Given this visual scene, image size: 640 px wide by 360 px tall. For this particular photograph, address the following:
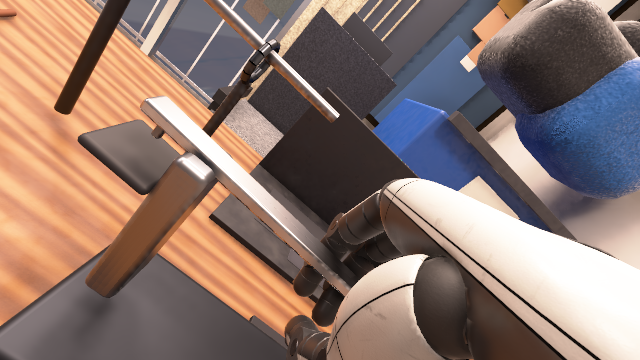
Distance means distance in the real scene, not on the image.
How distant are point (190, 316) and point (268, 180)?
1.618ft

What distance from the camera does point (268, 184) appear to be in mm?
752

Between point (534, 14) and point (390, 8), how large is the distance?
43.30 inches

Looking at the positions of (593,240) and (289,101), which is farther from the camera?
(289,101)

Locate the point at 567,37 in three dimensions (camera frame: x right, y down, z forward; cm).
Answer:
(82.5, -47.5, 97.9)

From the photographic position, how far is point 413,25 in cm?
198.9

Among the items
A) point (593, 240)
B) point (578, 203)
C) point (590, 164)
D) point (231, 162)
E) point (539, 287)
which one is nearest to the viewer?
point (539, 287)

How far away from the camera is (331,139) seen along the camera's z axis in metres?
0.744

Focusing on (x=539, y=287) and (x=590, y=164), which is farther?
(x=590, y=164)

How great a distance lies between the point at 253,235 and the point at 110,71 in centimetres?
47.4

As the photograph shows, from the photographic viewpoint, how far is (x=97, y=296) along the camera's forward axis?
248mm

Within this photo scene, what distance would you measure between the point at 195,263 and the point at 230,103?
0.813 ft

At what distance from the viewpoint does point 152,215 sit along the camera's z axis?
0.188 m

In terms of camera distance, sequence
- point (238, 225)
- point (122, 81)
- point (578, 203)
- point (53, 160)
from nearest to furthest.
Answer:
1. point (53, 160)
2. point (238, 225)
3. point (122, 81)
4. point (578, 203)

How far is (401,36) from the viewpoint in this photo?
2.021 metres

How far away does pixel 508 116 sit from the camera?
225.8 centimetres

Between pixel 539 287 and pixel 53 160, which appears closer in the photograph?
pixel 539 287

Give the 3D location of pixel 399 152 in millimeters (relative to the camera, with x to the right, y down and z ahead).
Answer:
(293, -101, 1083)

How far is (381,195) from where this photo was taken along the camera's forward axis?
17.6 cm

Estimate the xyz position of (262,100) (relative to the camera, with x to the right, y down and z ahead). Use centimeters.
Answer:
(-33.3, -46.1, 170.4)

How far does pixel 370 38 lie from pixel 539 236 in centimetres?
170.9

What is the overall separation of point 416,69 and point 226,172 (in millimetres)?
2201

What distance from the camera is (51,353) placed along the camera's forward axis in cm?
20.5
